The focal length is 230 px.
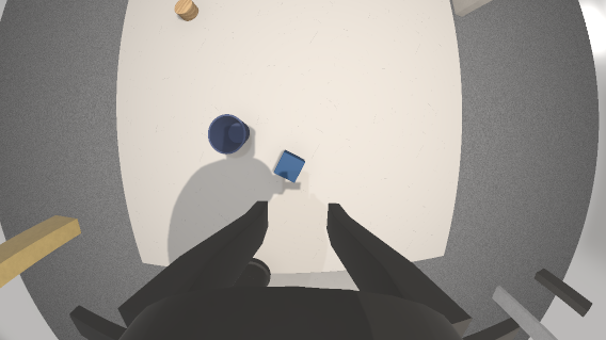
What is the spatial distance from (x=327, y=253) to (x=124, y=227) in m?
1.424

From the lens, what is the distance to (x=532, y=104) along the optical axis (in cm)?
111.3

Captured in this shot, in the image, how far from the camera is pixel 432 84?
42.9 centimetres

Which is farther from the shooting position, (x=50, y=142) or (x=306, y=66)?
(x=50, y=142)

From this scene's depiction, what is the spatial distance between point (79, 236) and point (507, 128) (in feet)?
11.011

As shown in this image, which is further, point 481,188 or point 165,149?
point 481,188

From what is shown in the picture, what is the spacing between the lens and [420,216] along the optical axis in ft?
1.589

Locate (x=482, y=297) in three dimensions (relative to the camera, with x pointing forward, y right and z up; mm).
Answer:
(1428, 1685, -1185)

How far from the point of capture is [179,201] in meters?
0.454

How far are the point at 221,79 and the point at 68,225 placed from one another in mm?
1805

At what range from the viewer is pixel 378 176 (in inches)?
18.16

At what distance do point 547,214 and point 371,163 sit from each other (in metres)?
2.533

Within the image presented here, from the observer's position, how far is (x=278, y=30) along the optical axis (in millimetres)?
398

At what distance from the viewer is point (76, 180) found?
108.4cm

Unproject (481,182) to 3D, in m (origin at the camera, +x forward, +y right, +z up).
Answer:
(1.202, 1.194, -0.077)

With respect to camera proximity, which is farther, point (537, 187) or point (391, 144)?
point (537, 187)

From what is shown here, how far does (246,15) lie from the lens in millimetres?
388
